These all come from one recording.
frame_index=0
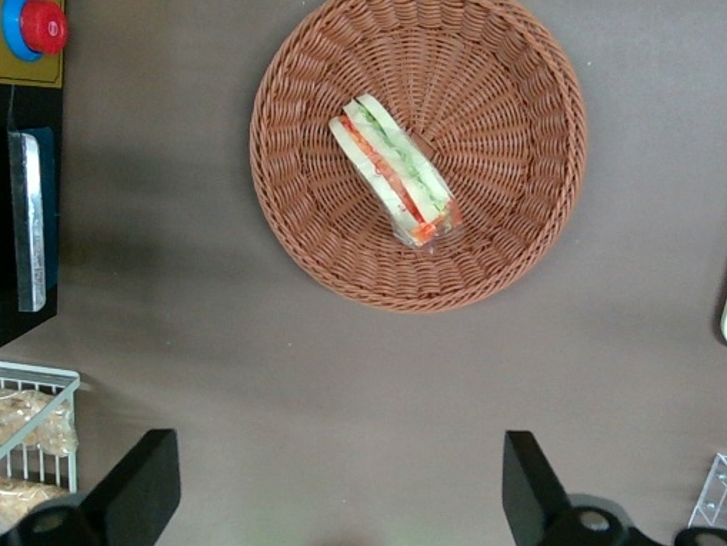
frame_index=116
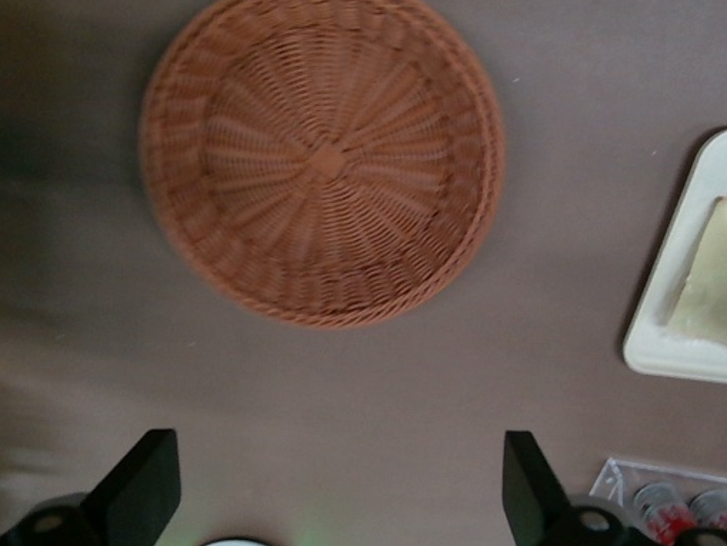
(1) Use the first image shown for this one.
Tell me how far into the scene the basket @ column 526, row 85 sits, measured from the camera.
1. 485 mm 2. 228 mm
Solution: 1
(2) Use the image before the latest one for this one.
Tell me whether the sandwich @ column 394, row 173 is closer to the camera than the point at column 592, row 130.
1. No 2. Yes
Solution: 2
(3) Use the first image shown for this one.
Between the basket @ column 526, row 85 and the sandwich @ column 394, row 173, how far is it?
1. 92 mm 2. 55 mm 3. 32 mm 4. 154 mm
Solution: 4
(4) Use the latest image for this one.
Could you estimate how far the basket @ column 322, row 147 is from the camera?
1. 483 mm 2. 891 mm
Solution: 1
